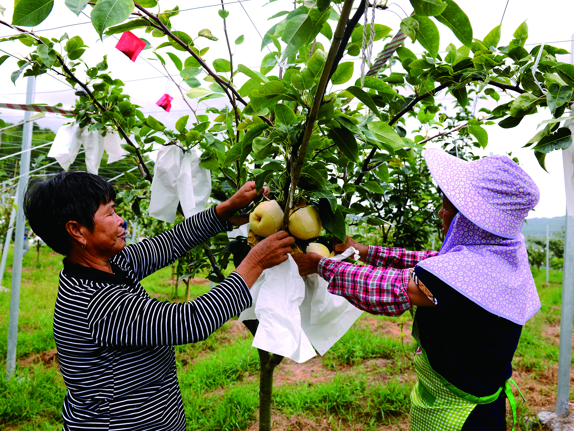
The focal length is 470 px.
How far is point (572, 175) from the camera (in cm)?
122.3
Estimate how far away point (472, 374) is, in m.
1.19
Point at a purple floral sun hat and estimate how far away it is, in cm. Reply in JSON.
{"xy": [485, 189], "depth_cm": 111.7}
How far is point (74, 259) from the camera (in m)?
1.21
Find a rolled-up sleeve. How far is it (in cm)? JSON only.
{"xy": [368, 286], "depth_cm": 115.7}
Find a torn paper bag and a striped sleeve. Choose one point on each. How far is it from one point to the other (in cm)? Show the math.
Torn paper bag: pixel (279, 313), depth ~ 114.6 cm
Striped sleeve: pixel (164, 316), depth ~ 107.5 cm
Gap across the image ~ 26.4 cm
Depth gap = 114.6 - 107.5 = 7.1 cm
Straight-line distance = sqrt(gap across the image**2 + depth gap**2) = sqrt(26.4**2 + 7.1**2) = 27.3 cm
